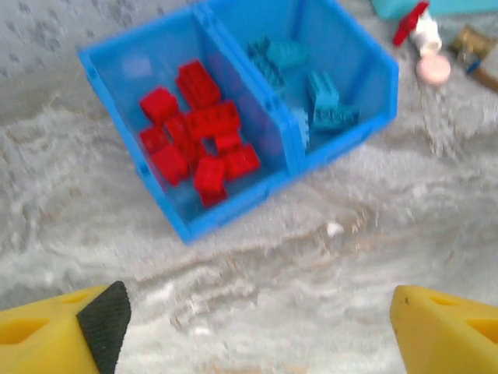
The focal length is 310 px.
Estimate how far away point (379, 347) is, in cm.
34.5
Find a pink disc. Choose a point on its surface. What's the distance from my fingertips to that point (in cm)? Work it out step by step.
Where the fingertips would meet: pixel (257, 302), depth ≈ 9.3 cm
Pink disc: pixel (433, 68), depth ≈ 46.0 cm
Forward = object depth − fingertip depth = 46.0 − 9.3 = 36.7 cm
Right of the fingertips ≈ 27.3 cm
Down from the fingertips ≈ -21.7 cm
Straight-line distance = √(forward² + right² + down²) = √(36.7² + 27.3² + (-21.7)²) = 50.6 cm
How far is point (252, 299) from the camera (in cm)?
36.0
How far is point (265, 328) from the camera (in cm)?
34.9
